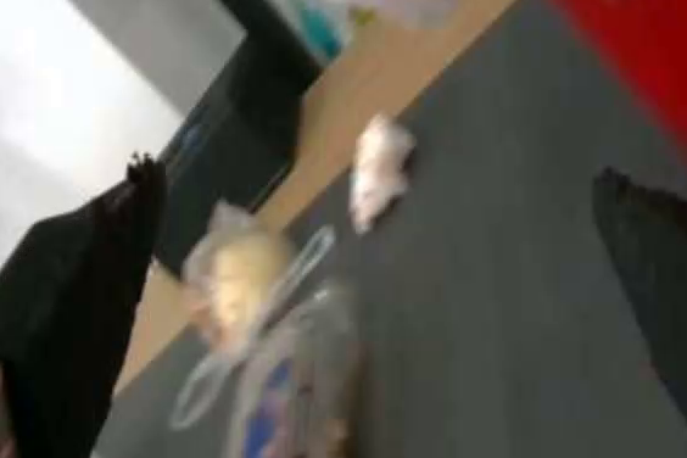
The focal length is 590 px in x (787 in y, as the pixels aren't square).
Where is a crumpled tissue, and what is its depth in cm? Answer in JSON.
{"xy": [381, 165], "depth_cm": 43.1}
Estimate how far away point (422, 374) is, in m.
0.328
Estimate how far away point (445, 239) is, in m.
0.371
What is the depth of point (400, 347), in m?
0.354
